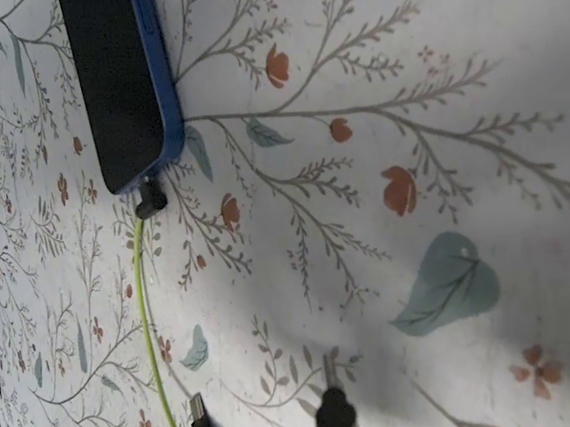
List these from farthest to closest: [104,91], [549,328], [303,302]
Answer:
[104,91], [303,302], [549,328]

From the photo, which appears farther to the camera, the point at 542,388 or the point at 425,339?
the point at 425,339

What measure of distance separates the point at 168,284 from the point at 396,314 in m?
0.127

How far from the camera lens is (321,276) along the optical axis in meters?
0.159

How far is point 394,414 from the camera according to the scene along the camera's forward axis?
142mm

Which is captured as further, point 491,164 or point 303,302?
point 303,302

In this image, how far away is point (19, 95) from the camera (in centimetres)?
36.8

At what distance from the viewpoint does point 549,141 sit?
10.0cm

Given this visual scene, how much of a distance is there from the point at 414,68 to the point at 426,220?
0.033 metres

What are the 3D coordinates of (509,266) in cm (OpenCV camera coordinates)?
(4.8, 1.0, 11.0)

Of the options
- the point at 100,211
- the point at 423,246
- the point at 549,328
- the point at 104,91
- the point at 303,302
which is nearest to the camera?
the point at 549,328

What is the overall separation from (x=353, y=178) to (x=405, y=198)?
0.018m

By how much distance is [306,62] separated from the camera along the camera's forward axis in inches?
5.96

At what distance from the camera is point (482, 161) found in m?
0.112

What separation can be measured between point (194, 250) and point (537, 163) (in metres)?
0.143

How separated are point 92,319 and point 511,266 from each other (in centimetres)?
26.2

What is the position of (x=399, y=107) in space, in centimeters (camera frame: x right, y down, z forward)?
(2.8, -2.4, 12.8)

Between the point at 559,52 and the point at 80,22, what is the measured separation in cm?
21.4

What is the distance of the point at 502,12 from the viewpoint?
10.5 centimetres

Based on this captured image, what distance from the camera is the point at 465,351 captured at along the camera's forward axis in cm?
12.2

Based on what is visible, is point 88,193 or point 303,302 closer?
point 303,302

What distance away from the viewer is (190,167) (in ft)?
0.688

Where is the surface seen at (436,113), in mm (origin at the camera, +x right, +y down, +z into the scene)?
(35, -21, 120)
